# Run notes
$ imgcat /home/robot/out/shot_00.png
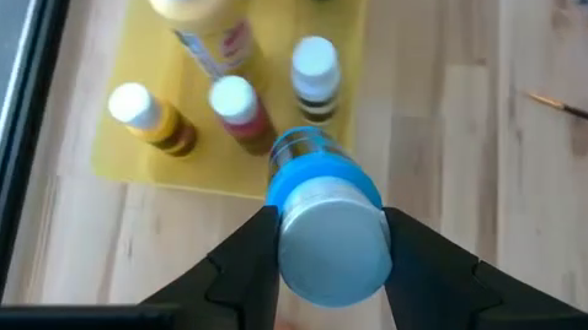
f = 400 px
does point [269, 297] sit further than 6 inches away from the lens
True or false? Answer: false
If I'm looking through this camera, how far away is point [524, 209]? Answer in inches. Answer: Roughly 12.3 inches.
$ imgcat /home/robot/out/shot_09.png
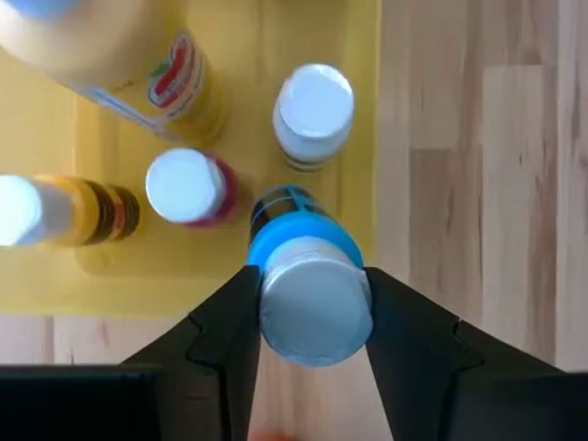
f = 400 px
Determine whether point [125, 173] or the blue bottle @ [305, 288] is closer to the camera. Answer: It's the blue bottle @ [305, 288].
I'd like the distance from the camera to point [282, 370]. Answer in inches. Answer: Its depth is about 9.6 inches.
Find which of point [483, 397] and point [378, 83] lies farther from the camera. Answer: Point [378, 83] sits farther back.
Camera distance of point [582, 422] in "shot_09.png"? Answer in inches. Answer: That's 1.5 inches.
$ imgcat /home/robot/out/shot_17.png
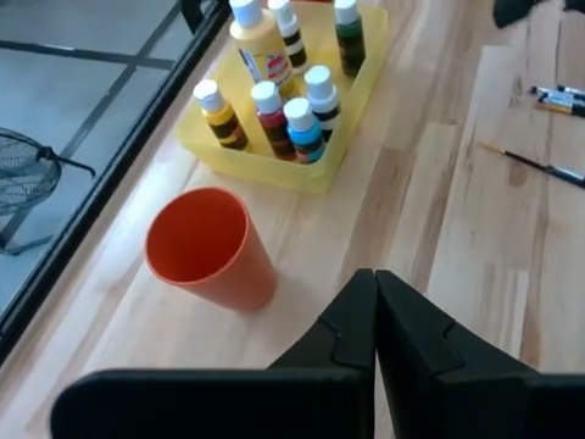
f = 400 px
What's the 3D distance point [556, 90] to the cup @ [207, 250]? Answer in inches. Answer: My estimate is 17.0 inches.
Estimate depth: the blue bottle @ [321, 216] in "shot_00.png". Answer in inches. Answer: 3.4 inches.
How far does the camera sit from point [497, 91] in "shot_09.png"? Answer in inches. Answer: It's roughly 9.5 inches from the lens.
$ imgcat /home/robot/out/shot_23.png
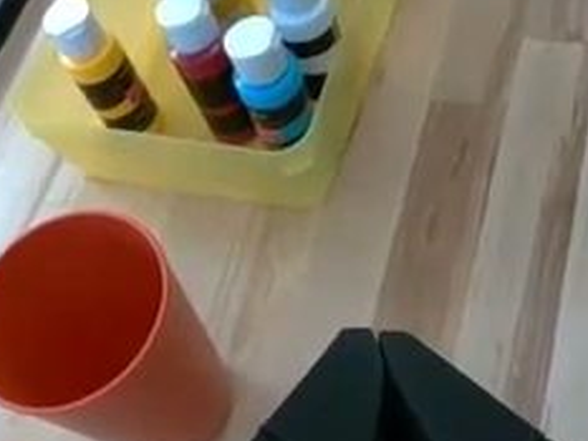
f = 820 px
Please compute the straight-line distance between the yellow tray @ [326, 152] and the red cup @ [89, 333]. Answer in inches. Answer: It comes to 6.1 inches.
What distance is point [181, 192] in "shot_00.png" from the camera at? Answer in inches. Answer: That's 13.5 inches.
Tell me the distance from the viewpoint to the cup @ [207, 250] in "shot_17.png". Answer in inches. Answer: It's about 14.8 inches away.
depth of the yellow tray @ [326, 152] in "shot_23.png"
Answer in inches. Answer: That's 17.1 inches.
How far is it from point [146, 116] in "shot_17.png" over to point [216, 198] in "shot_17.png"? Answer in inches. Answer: It's about 11.7 inches.
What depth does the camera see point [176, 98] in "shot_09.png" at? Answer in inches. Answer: That's 6.2 inches.
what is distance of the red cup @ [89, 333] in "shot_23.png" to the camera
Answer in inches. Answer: Maybe 14.7 inches.
